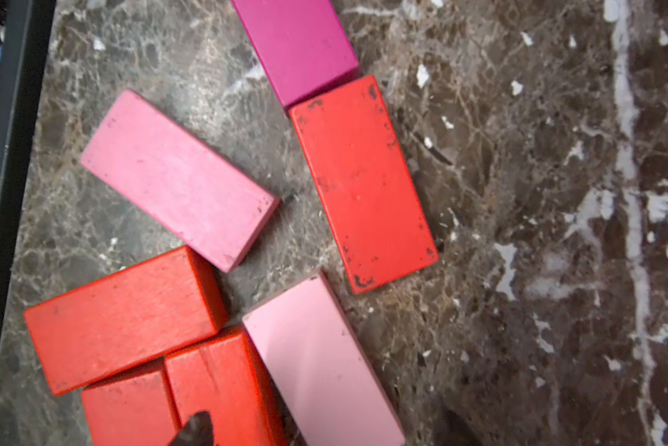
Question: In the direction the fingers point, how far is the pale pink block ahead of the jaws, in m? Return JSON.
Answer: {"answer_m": 0.024}

